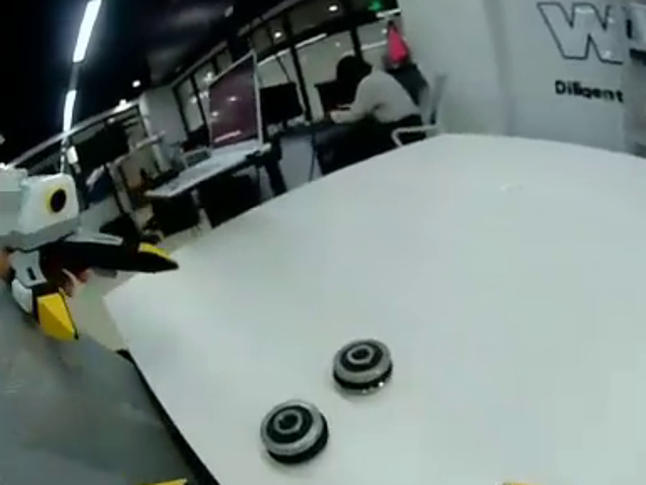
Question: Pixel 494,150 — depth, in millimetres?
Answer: 832 millimetres from the camera.

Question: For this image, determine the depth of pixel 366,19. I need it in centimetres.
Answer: 316.6 centimetres from the camera.

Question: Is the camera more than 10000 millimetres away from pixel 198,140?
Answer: nope

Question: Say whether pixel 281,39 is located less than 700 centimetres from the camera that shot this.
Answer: yep

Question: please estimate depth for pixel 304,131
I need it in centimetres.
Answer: Pixel 304,131 sits about 235.3 centimetres away.

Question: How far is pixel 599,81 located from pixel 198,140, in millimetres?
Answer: ~5217 millimetres

